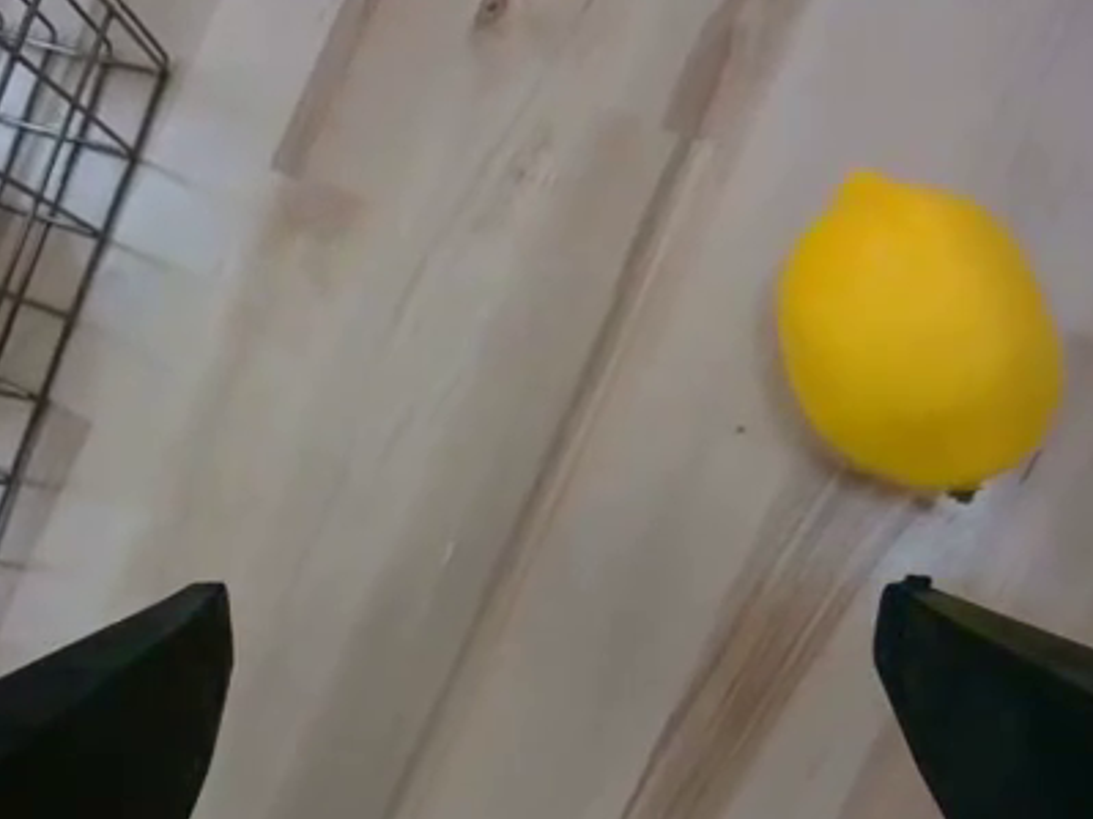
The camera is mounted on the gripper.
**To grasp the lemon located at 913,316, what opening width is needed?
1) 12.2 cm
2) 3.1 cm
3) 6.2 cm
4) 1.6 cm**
3)

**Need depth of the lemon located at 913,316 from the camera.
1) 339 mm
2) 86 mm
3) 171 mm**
3)

